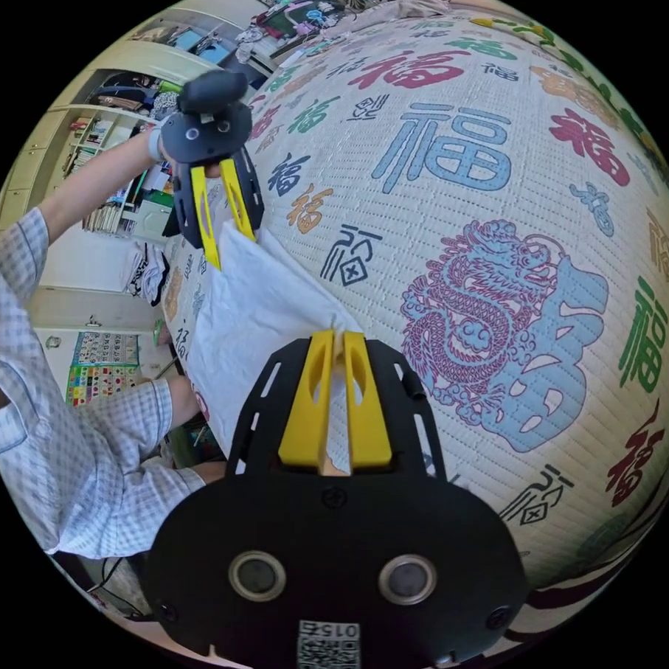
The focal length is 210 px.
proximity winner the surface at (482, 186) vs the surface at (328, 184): the surface at (482, 186)
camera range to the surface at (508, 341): 133 mm
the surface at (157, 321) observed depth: 1766 mm
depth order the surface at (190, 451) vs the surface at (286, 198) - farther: the surface at (190, 451)
